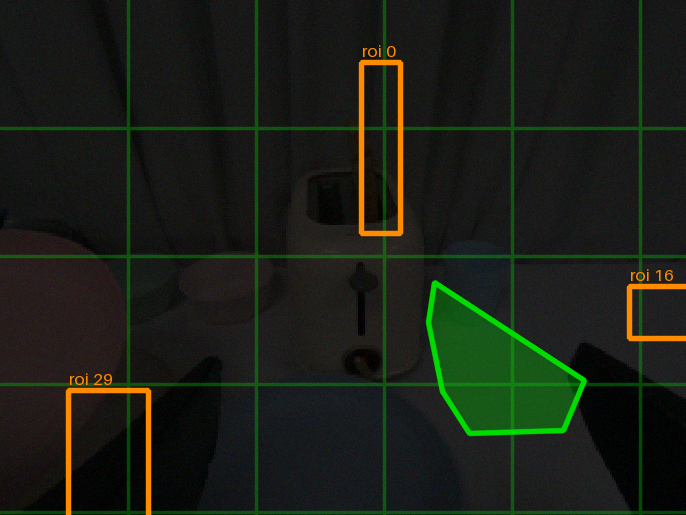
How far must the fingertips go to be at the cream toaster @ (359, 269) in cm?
26.3 centimeters
